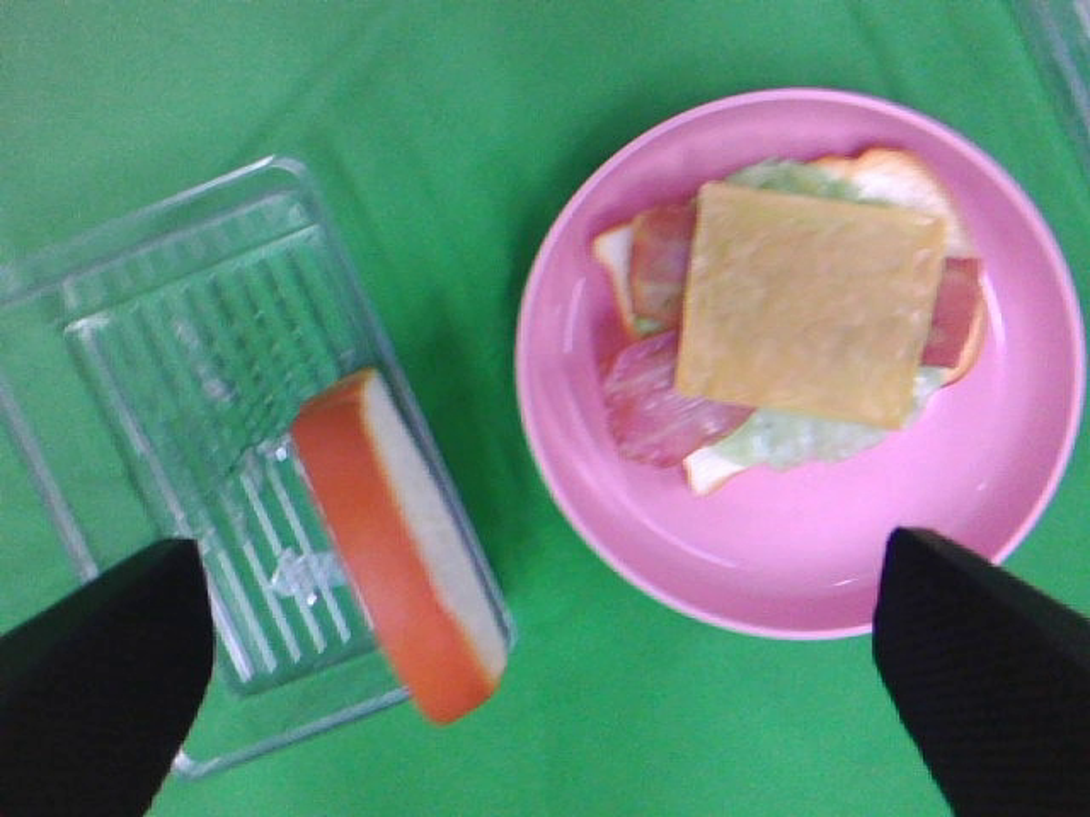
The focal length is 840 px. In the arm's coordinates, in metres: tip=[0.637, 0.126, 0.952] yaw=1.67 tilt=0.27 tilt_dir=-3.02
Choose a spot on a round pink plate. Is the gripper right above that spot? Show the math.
Round pink plate: pixel (774, 557)
Where the gripper would land: (535, 409)
Error right in the picture ≈ 0.096 m
Error up in the picture ≈ -0.061 m
Picture right, in the arm's axes = (cos(yaw), sin(yaw)) = (cos(1.67), sin(1.67)) = (-0.099, 0.995)
Picture up, in the arm's axes = (-sin(yaw), cos(yaw)) = (-0.995, -0.099)
Move = error right × picture right + error up × picture up = 0.096 × (-0.099, 0.995) + (-0.061) × (-0.995, -0.099) = (0.051, 0.102) m
Target = tip + move = (0.637, 0.126) + (0.051, 0.102) = (0.688, 0.228) m
Length of the move = √(0.051² + 0.102²) = 0.114 m
Lined up (within 0.02 m)? 0.114 ≥ 0.02, so no
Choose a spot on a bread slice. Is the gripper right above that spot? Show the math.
Bread slice: pixel (418, 582)
Where the gripper would land: (535, 409)
Error right in the picture ≈ -0.029 m
Error up in the picture ≈ -0.029 m
Picture right, in the arm's axes = (cos(yaw), sin(yaw)) = (cos(1.67), sin(1.67)) = (-0.099, 0.995)
Picture up, in the arm's axes = (-sin(yaw), cos(yaw)) = (-0.995, -0.099)
Move = error right × picture right + error up × picture up = -0.029 × (-0.099, 0.995) + (-0.029) × (-0.995, -0.099) = (0.032, -0.026) m
Target = tip + move = (0.637, 0.126) + (0.032, -0.026) = (0.669, 0.100) m
Length of the move = √(0.032² + (-0.026)²) = 0.041 m
Lined up (within 0.02 m)? 0.041 ≥ 0.02, so no
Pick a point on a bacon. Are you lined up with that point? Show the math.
Bacon: pixel (656, 424)
Where the gripper would land: (535, 409)
Error right in the picture ≈ 0.046 m
Error up in the picture ≈ -0.006 m
Picture right, in the arm's axes = (cos(yaw), sin(yaw)) = (cos(1.67), sin(1.67)) = (-0.099, 0.995)
Picture up, in the arm's axes = (-sin(yaw), cos(yaw)) = (-0.995, -0.099)
Move = error right × picture right + error up × picture up = 0.046 × (-0.099, 0.995) + (-0.006) × (-0.995, -0.099) = (0.001, 0.046) m
Target = tip + move = (0.637, 0.126) + (0.001, 0.046) = (0.638, 0.172) m
Length of the move = √(0.001² + 0.046²) = 0.046 m
Lined up (within 0.02 m)? 0.046 ≥ 0.02, so no
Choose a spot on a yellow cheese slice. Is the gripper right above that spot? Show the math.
Yellow cheese slice: pixel (811, 290)
Where the gripper would land: (535, 409)
Error right in the picture ≈ 0.100 m
Error up in the picture ≈ 0.045 m
Picture right, in the arm's axes = (cos(yaw), sin(yaw)) = (cos(1.67), sin(1.67)) = (-0.099, 0.995)
Picture up, in the arm's axes = (-sin(yaw), cos(yaw)) = (-0.995, -0.099)
Move = error right × picture right + error up × picture up = 0.100 × (-0.099, 0.995) + 0.045 × (-0.995, -0.099) = (-0.055, 0.095) m
Target = tip + move = (0.637, 0.126) + (-0.055, 0.095) = (0.582, 0.221) m
Length of the move = √((-0.055)² + 0.095²) = 0.110 m
Lined up (within 0.02 m)? 0.110 ≥ 0.02, so no
